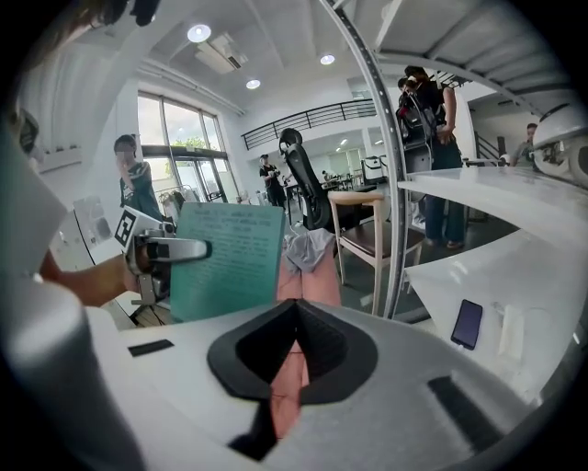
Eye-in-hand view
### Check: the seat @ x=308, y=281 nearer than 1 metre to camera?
Yes.

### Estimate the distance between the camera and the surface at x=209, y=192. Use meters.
3.87

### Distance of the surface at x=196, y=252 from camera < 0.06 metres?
No.

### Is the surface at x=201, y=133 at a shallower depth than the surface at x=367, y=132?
Yes.

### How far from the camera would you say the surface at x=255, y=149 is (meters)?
5.53

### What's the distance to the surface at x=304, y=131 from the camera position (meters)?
4.92

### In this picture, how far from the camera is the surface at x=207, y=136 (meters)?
3.91

